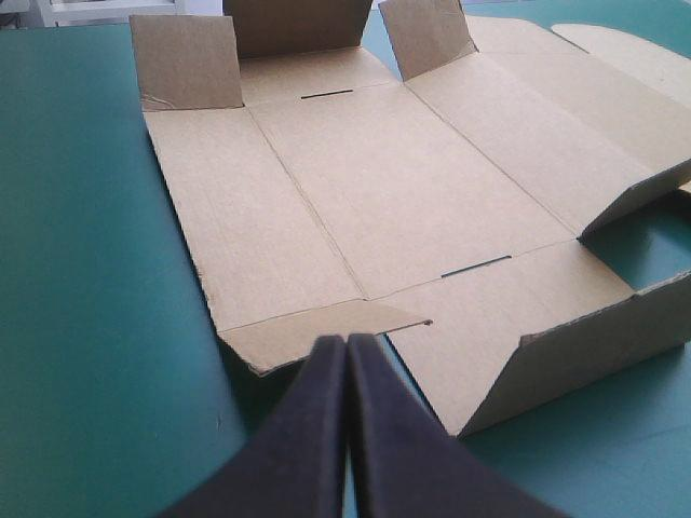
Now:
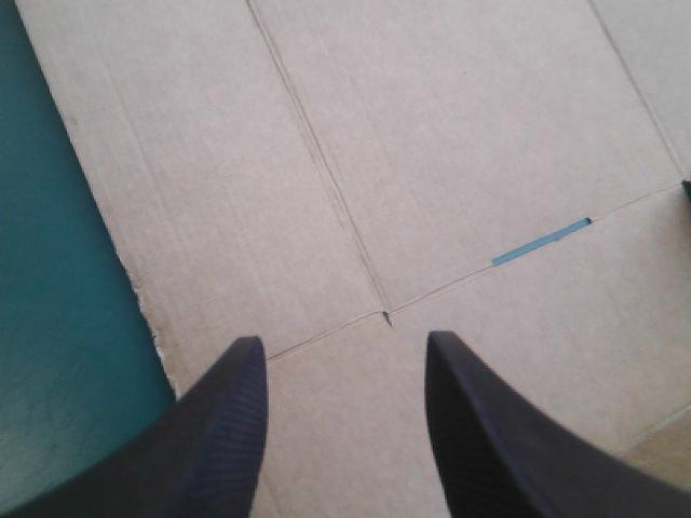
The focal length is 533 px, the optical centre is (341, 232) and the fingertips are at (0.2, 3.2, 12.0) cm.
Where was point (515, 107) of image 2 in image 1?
[448, 204]
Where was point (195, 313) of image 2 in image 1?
[235, 289]
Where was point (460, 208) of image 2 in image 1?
[416, 249]
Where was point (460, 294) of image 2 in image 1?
[419, 292]
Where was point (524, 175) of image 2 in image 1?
[459, 234]
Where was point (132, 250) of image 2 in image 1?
[201, 258]
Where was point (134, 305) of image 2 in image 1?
[198, 284]
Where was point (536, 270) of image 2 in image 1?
[473, 280]
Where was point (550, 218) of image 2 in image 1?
[480, 255]
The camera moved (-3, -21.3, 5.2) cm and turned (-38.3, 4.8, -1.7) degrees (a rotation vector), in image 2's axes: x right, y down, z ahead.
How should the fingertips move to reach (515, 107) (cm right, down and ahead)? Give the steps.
Match in image 1: (448, 204)
Lens distortion: small
Without the rotation = (448, 204) rotated by (38.3, -4.8, 1.7) degrees = (435, -228)
Parallax in y = -228 - 107 = -335 px
Pixels from centre = -228 - 232 = -460 px
Depth = (focal length · move down - pixels from centre · move ahead) / parallax = (533 · (-21.3) - (-460) · 5.2) / (-335) = (-11352.9 - (-2392)) / (-335) = -8960.9 / (-335) = 26.7 cm
Right of the camera = (x - centre x) · depth / focal length = (515 - 341) · 26.7 / 533 = 8.7 cm
Down from the camera = (y - centre y) · depth / focal length = (107 - 232) · 26.7 / 533 = -6.3 cm
From the fingertips = (right, down, depth) - fingertips = (8.7, -6.3, 26.7) - (0.2, 3.2, 12.0) = (8.5, -9.5, 14.7) cm
Between the fingers? no
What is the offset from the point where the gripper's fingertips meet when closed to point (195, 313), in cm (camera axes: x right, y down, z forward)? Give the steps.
Match in image 1: (235, 289)
Lens distortion: small
Without the rotation = (235, 289) rotated by (38.3, -4.8, 1.7) degrees = (166, -112)
Parallax in y = -112 - 313 = -425 px
Pixels from centre = -112 - 232 = -344 px
Depth = (focal length · move down - pixels from centre · move ahead) / parallax = (533 · (-21.3) - (-344) · 5.2) / (-425) = (-11352.9 - (-1788.8)) / (-425) = -9564.1 / (-425) = 22.5 cm
Right of the camera = (x - centre x) · depth / focal length = (195 - 341) · 22.5 / 533 = -6.2 cm
Down from the camera = (y - centre y) · depth / focal length = (313 - 232) · 22.5 / 533 = 3.4 cm
From the fingertips = (right, down, depth) - fingertips = (-6.2, 3.4, 22.5) - (0.2, 3.2, 12.0) = (-6.4, 0.2, 10.5) cm
Between the fingers? no
